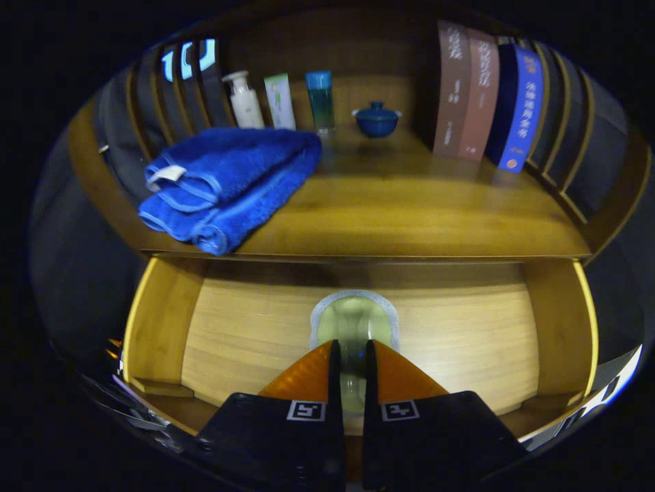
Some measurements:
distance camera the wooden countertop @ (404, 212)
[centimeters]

18.7 cm from the camera.

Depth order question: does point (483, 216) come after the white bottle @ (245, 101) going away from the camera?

Nope.

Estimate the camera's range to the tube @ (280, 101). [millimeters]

Roughly 276 mm.

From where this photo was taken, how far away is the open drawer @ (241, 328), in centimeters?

25.1 cm.

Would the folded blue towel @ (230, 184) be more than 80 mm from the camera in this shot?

Yep.

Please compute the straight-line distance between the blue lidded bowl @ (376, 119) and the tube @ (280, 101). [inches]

I'd say 6.2 in.

